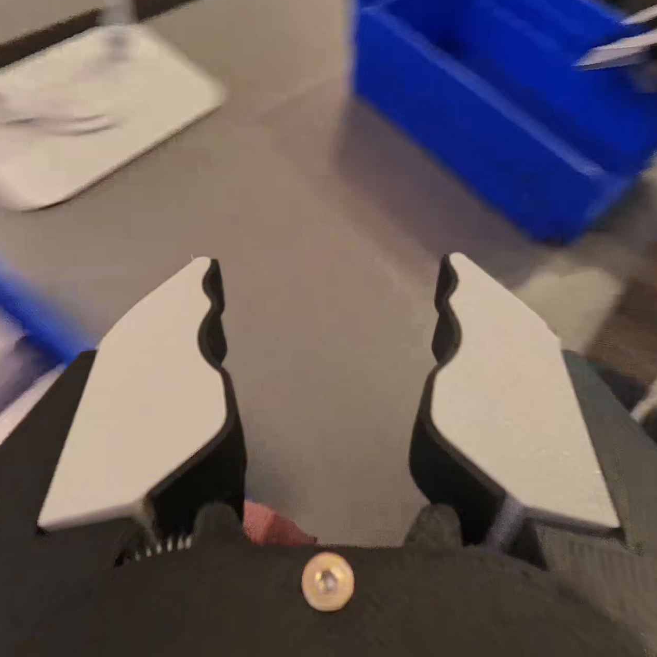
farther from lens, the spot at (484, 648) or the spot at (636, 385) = the spot at (636, 385)
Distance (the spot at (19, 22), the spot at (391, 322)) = 20.1 inches
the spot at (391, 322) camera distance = 13.7 inches
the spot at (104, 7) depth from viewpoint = 17.7 inches
